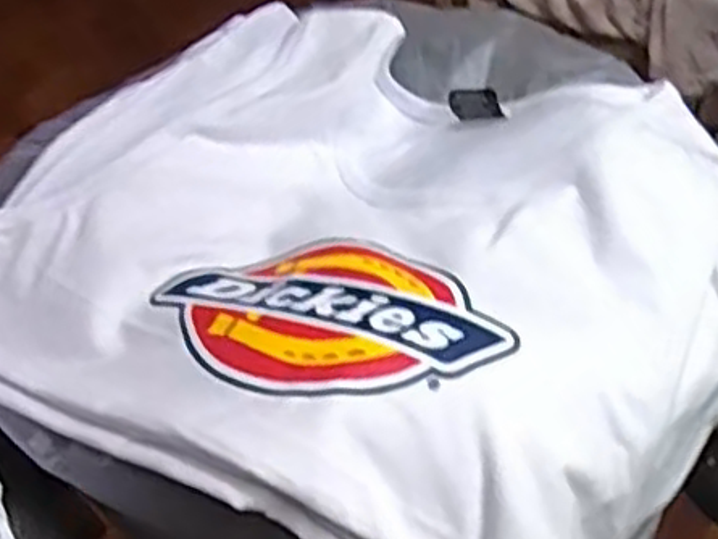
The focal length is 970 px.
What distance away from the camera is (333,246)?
61.8 centimetres

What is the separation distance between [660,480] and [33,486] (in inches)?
37.08

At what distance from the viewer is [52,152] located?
2.289 feet

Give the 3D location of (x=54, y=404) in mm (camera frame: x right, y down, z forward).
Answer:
(-184, 82, 585)

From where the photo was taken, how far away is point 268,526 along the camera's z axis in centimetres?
51.8

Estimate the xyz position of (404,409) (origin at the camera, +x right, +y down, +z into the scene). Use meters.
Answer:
(0.024, 0.074, 0.511)

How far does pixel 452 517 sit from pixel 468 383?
71 millimetres

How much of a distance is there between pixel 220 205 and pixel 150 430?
0.655 feet

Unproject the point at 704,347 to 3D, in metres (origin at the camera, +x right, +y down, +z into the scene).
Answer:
(0.208, 0.047, 0.577)

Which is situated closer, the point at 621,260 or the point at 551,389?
the point at 551,389

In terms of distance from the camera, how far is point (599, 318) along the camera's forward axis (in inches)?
22.01

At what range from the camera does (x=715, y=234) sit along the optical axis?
0.61m

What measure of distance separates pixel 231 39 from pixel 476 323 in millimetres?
351

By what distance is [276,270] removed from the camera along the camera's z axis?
62.0cm

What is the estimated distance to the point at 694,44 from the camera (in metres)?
1.17

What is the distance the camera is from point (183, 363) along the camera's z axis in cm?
56.5

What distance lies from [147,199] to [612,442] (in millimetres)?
348

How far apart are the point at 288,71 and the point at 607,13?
1.853ft

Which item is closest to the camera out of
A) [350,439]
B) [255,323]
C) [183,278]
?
[350,439]

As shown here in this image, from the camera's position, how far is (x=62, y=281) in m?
0.64

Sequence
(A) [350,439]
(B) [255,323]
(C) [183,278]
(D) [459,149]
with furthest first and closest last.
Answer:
1. (D) [459,149]
2. (C) [183,278]
3. (B) [255,323]
4. (A) [350,439]

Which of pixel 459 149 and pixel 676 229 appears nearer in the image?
pixel 676 229

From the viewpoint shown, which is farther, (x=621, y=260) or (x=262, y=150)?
(x=262, y=150)
